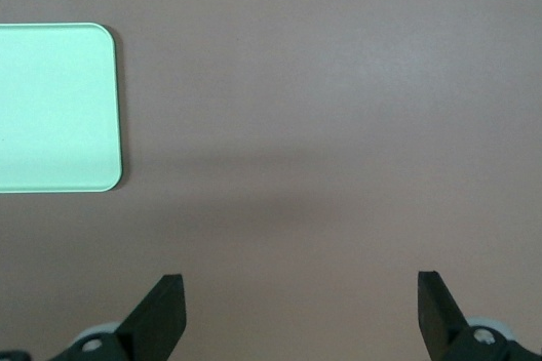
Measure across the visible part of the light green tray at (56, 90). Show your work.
True size ≈ 26.7 cm
Edge pixels: (59, 24), (59, 191)
Apparent size = 191 - 24 = 167 px
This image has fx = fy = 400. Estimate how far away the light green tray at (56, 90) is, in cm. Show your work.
Distance = focal length · true size / apparent size = 400 · 26.7 / 167 = 64.0 cm
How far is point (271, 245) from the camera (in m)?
0.651
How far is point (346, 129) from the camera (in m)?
0.632
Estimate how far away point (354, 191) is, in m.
0.642
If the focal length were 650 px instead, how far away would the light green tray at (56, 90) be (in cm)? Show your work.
Distance = focal length · true size / apparent size = 650 · 26.7 / 167 = 103.9 cm
